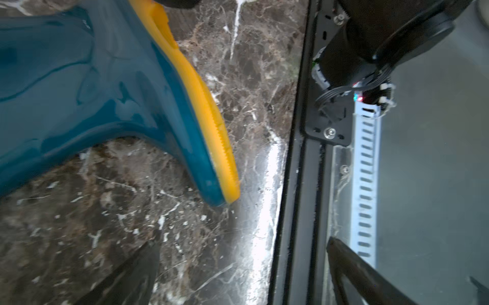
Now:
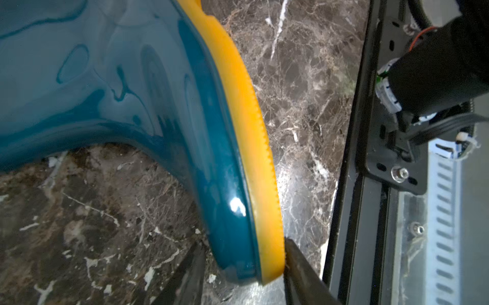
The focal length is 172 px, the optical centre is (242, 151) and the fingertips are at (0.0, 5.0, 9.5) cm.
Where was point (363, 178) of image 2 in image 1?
[306, 140]
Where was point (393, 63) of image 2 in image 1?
[322, 51]
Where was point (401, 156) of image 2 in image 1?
[331, 120]
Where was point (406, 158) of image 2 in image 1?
[335, 121]
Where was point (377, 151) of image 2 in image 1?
[314, 119]
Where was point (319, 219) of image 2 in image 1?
[275, 172]
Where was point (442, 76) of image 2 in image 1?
[346, 60]
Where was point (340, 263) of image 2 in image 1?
[292, 199]
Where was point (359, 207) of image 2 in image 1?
[304, 160]
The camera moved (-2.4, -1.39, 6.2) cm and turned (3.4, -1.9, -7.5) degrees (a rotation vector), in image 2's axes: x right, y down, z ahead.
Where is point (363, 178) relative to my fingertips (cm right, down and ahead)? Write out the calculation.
Match in image 1: (306, 140)
Lens distortion: small
With the camera's turn undone = (306, 140) rotated by (-3.4, 1.9, 7.5) degrees = (313, 159)
Disparity in x = 313 − 363 = -50 px
Pixels from centre = 313 − 242 = 71 px
Depth = (focal length × move right − pixels from centre × move ahead) ÷ disparity = (172 × (-2.4) − 71 × 6.2) ÷ (-50) = (-412.8 − 440.2) ÷ (-50) = -853 ÷ (-50) = 17.1 cm
Right of the camera ≈ 12.1 cm
Down from the camera ≈ 2.5 cm
From the fingertips = (right, down, depth) − fingertips = (12.1, 2.5, 17.1) − (0.0, 5.0, 9.5) = (12.1, -2.5, 7.6) cm
Between the fingers? no
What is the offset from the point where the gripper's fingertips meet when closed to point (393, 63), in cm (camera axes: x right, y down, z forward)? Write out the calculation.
Match in image 1: (322, 51)
Lens distortion: small
With the camera's turn undone = (322, 51) rotated by (-3.4, 1.9, 7.5) degrees = (338, 74)
Disparity in x = 338 − 393 = -55 px
Pixels from centre = 338 − 242 = 96 px
Depth = (focal length × move right − pixels from centre × move ahead) ÷ disparity = (172 × (-2.4) − 96 × 6.2) ÷ (-55) = (-412.8 − 595.2) ÷ (-55) = -1008 ÷ (-55) = 18.3 cm
Right of the camera ≈ 16.1 cm
Down from the camera ≈ -8.9 cm
From the fingertips = (right, down, depth) − fingertips = (16.1, -8.9, 18.3) − (0.0, 5.0, 9.5) = (16.1, -13.9, 8.8) cm
Between the fingers? no
